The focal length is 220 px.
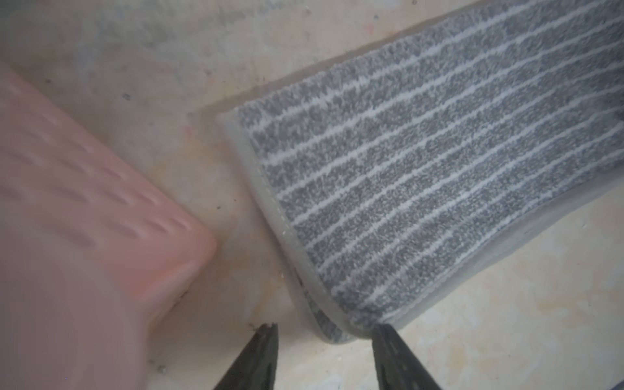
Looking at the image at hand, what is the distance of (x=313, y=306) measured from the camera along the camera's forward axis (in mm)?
114

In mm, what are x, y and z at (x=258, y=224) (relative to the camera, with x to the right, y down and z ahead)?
(-29, 12, 110)

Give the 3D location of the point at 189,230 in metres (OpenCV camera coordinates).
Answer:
(-0.059, 0.013, 0.102)

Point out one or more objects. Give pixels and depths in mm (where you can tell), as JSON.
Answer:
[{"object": "dishcloth", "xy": [439, 169], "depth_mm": 114}, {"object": "pink perforated basket", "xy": [84, 202]}]

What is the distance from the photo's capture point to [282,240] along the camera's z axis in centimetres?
10.4

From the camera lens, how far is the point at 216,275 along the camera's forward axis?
10.8 cm

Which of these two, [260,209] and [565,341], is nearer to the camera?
[260,209]

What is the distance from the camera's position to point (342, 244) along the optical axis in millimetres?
107

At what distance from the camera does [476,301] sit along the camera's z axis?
0.13m

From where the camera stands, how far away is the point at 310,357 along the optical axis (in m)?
0.12

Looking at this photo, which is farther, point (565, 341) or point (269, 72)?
point (565, 341)

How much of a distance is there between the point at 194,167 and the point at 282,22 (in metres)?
0.08

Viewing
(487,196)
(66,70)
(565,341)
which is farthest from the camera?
(565,341)

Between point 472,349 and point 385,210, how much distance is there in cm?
10.5

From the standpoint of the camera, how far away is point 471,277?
0.13 m

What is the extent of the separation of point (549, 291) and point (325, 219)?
161 mm

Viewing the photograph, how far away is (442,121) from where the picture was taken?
11.4cm

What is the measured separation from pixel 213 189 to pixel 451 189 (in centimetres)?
12.2
